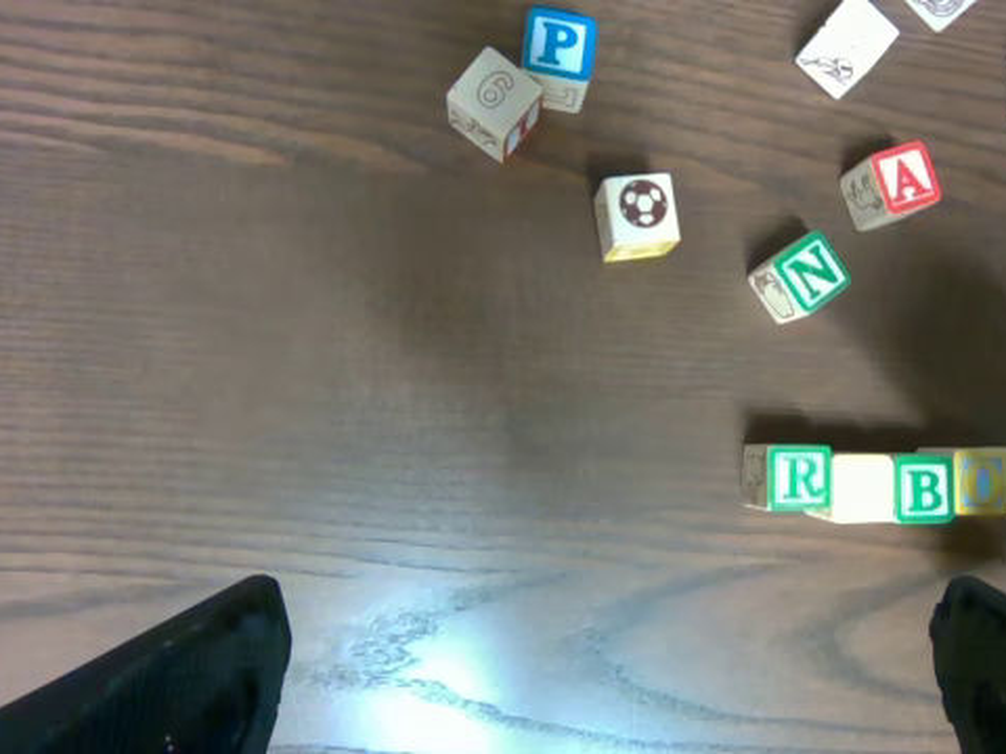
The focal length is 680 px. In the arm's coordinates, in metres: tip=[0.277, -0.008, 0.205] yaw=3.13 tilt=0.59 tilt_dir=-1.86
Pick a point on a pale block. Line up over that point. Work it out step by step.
Pale block: at (864, 486)
Where the gripper would land: (512, 502)
Offset right in the picture ≈ 0.152 m
Offset up in the picture ≈ 0.009 m
Picture right, in the arm's axes = (cos(yaw), sin(yaw)) = (cos(3.13), sin(3.13)) = (-1.000, 0.012)
Picture up, in the arm's axes = (-sin(yaw), cos(yaw)) = (-0.012, -1.000)
Move = offset right × picture right + offset up × picture up = 0.152 × (-1.000, 0.012) + 0.009 × (-0.012, -1.000) = (-0.152, -0.007) m
New position = tip + move = (0.277, -0.008) + (-0.152, -0.007) = (0.125, -0.015) m
Length of the move = √((-0.152)² + (-0.007)²) = 0.152 m
Lined up before moving (within 0.02 m)? 0.152 ≥ 0.02, so no
